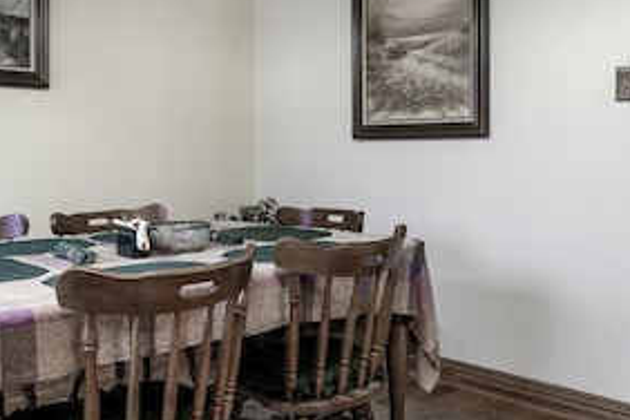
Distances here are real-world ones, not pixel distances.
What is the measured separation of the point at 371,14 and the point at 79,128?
168cm

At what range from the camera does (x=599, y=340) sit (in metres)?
2.89

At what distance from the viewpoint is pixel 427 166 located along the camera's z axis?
3451mm

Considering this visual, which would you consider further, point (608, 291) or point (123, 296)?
point (608, 291)

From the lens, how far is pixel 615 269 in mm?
2815

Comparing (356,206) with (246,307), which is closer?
(246,307)

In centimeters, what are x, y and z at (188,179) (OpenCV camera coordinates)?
(-75, -19, 394)

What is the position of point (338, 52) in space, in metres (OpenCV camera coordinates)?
(0.14, -0.93, 3.79)

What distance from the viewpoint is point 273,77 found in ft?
13.7

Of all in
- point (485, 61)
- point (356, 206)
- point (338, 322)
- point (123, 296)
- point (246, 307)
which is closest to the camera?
point (123, 296)

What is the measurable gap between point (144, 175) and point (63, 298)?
7.91 ft

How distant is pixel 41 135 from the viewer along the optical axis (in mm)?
3248

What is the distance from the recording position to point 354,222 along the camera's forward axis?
2.83m

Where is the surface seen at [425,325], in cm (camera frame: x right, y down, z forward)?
(39, 40, 237)

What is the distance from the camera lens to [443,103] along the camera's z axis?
3332mm

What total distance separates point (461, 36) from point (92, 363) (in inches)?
97.4

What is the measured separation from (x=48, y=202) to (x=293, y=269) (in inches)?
77.7

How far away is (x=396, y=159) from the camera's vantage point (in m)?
3.58

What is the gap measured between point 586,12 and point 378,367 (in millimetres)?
1824

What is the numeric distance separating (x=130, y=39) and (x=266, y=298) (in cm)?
224

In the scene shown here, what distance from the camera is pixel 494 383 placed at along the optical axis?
3.25 metres

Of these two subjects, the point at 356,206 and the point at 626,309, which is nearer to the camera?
the point at 626,309

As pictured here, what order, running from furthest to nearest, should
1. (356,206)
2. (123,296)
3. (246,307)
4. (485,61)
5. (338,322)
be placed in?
(356,206), (485,61), (338,322), (246,307), (123,296)
